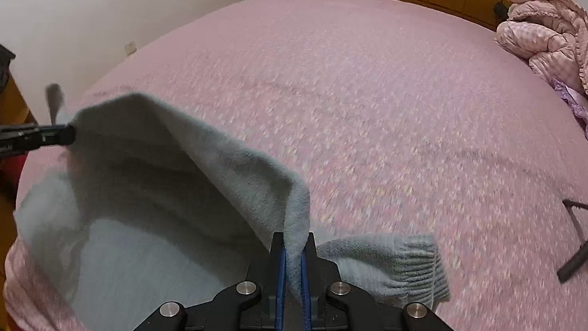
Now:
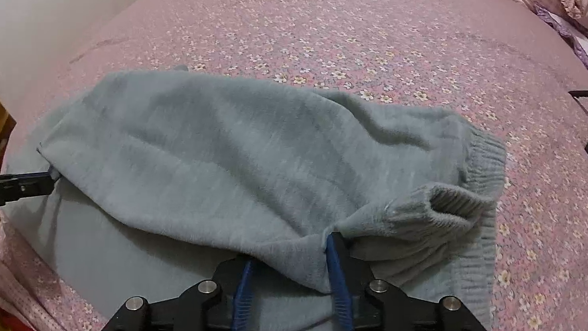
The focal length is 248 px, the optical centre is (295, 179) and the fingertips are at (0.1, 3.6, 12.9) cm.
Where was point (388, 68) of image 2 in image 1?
[374, 211]
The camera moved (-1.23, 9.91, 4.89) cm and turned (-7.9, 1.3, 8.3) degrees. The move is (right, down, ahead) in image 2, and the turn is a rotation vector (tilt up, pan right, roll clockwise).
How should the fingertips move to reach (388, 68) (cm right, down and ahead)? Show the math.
Same point in image 1: (374, 211)
Lens distortion: too large to triangulate
Depth by eye ≈ 22.2 cm
Right of the camera ≈ 9.6 cm
Down from the camera ≈ -11.4 cm
From the fingertips = (right, down, depth) - fingertips = (9.6, -11.4, 22.2) - (0.1, 3.6, 12.9) = (9.5, -15.0, 9.3) cm
Between the fingers? no
